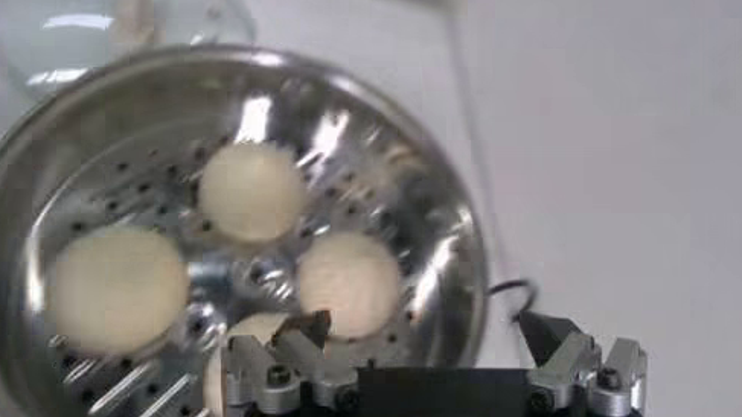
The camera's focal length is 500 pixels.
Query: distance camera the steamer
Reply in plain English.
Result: The camera is 28.3 cm from the steamer.
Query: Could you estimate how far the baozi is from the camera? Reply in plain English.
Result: I'd say 34.1 cm.
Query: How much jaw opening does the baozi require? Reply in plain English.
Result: It's about 7.6 cm across.
